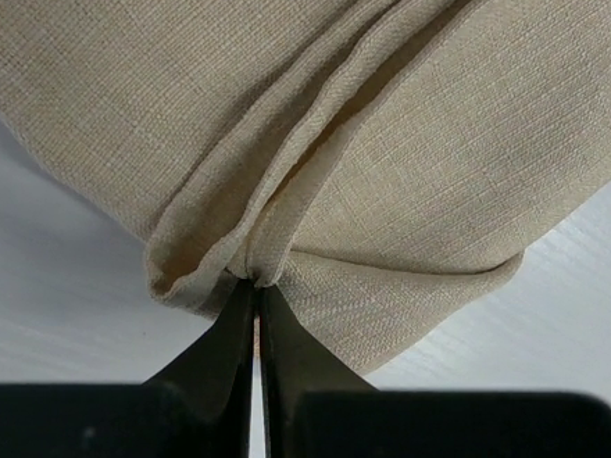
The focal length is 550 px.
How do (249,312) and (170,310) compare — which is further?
(170,310)

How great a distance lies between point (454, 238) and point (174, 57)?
0.09 meters

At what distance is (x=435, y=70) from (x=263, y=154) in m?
0.04

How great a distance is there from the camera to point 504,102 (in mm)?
140

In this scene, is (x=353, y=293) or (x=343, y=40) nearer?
(x=343, y=40)

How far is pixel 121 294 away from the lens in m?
0.14

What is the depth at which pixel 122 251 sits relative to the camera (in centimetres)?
13.4

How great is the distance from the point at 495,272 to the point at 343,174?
0.06m

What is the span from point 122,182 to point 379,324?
7.7cm

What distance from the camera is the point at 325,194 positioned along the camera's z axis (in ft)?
0.45

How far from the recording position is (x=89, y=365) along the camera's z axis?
0.15 meters

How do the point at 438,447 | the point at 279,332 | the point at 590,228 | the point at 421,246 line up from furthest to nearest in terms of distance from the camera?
the point at 590,228 → the point at 421,246 → the point at 279,332 → the point at 438,447

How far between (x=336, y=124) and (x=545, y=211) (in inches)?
2.66

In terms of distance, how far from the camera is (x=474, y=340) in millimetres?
206

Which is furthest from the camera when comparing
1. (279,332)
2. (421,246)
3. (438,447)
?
(421,246)

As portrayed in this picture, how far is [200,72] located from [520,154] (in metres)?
0.09

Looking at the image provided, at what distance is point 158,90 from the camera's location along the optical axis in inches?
4.53

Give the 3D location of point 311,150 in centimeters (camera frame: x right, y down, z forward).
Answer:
(0.1, -1.9, 13.1)

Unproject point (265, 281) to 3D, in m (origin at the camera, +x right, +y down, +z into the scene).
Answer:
(-0.010, 0.013, 0.136)

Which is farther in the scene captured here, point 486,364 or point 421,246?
point 486,364

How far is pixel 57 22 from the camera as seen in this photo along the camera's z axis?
10.3cm

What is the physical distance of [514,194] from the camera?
15.1 centimetres

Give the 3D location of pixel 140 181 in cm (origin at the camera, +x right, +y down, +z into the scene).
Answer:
(-3.7, -1.1, 12.2)
